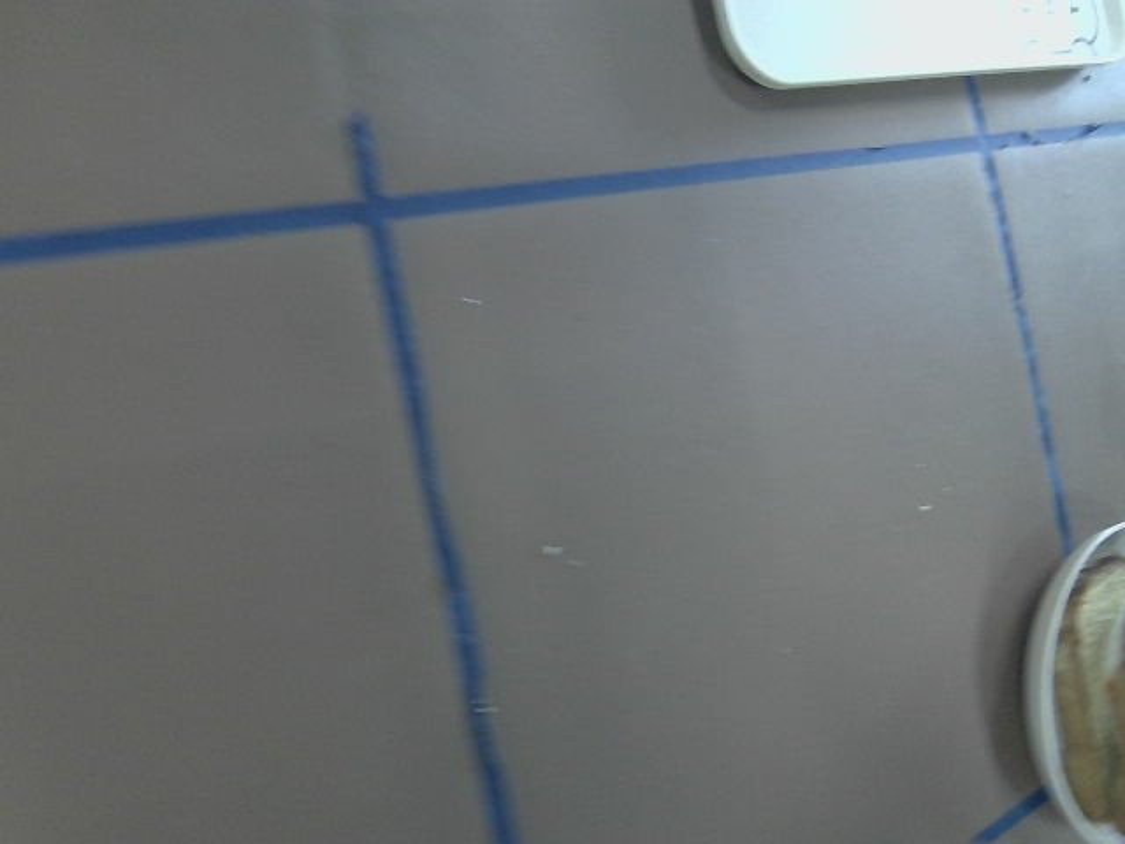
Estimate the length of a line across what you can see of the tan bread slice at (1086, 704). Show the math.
Real size ≈ 14.4 cm
Edges: (1082, 809), (1092, 568)
Size in pixels = sqrt((1092 - 1082)^2 + (809 - 568)^2) = 241 px
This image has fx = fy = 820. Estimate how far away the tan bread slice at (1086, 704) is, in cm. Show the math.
Distance = focal length * real size / size in pixels = 820 * 14.4 / 241 = 49.0 cm
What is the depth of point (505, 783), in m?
0.36
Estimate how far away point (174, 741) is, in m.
0.31
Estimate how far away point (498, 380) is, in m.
0.38
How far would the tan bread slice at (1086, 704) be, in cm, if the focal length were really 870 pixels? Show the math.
Distance = focal length * real size / size in pixels = 870 * 14.4 / 241 = 52.0 cm
